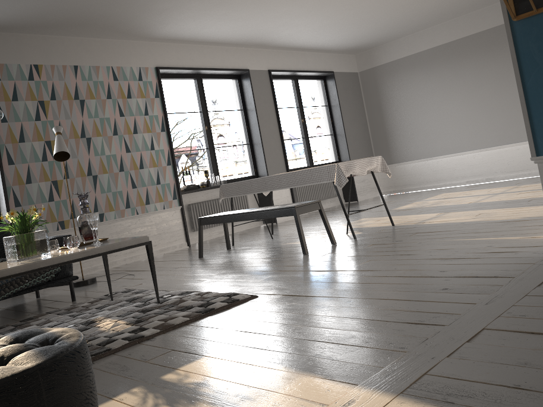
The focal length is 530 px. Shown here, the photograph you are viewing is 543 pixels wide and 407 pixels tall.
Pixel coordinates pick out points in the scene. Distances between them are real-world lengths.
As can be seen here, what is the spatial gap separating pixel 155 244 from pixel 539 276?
529cm

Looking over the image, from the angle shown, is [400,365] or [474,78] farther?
[474,78]

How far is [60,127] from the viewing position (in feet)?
18.0

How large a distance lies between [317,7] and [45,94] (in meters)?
3.80

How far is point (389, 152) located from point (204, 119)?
429 cm

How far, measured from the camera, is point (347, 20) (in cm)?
813

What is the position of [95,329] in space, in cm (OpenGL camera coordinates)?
(-109, -78, -333)

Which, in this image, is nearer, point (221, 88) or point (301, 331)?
point (301, 331)

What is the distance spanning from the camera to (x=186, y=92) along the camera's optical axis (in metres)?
46.0

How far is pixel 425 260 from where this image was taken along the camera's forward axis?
12.1 feet

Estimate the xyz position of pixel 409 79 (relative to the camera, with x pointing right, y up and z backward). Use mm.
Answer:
(2688, 2421, -10106)

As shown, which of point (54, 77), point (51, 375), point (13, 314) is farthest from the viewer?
point (54, 77)

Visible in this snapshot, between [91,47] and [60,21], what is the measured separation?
787mm

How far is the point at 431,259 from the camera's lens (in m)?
3.70

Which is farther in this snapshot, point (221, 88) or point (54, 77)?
point (221, 88)

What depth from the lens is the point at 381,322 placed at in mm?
2501

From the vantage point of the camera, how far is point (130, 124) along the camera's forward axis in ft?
23.1

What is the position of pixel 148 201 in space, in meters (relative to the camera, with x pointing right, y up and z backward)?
(-1.68, 0.03, -7.14)

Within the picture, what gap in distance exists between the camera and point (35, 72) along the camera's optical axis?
6.21 meters

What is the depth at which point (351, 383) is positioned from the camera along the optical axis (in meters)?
1.88

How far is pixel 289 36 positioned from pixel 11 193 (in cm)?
488

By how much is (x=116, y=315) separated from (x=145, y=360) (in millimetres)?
1145

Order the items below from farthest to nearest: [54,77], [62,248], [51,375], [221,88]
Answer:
[221,88] > [54,77] > [62,248] > [51,375]
